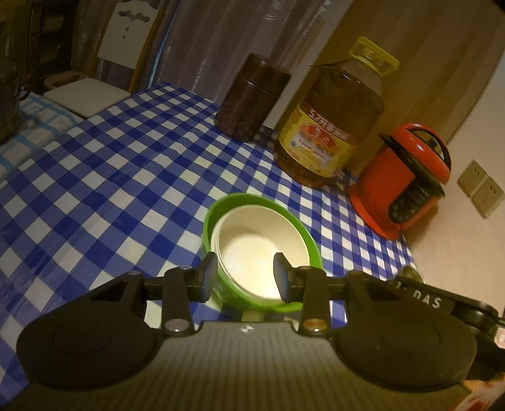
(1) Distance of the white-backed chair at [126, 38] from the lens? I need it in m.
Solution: I'd say 0.966 metres.
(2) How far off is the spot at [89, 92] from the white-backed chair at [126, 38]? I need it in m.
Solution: Just about 0.374 metres.
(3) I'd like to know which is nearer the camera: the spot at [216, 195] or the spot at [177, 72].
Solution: The spot at [216, 195].
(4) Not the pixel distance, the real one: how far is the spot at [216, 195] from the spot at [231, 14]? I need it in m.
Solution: It's about 1.320 metres.
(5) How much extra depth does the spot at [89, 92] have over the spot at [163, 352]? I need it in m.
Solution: That's about 0.913 metres.
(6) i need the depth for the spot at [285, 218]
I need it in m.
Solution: About 0.291 metres from the camera.
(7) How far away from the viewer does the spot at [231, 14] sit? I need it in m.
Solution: It's 1.094 metres away.
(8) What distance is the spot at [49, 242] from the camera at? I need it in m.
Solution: Approximately 0.192 metres.
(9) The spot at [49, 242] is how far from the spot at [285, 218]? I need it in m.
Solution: Around 0.288 metres.
